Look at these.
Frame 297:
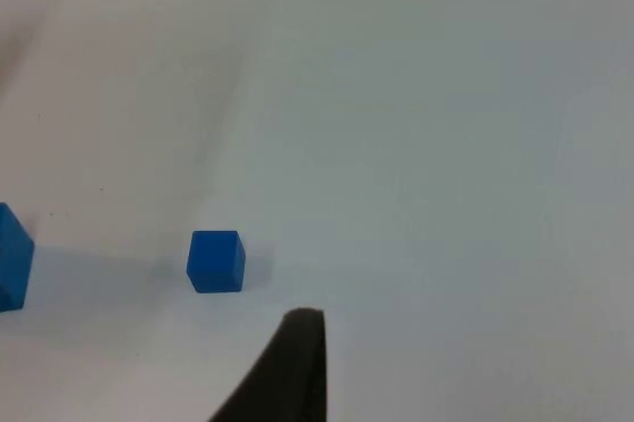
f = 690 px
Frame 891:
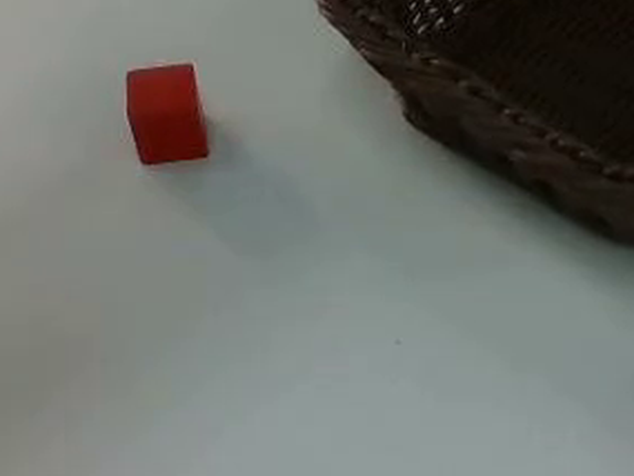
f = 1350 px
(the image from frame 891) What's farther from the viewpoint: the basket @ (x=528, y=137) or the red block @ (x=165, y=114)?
the red block
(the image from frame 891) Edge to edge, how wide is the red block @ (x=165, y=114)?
3 cm
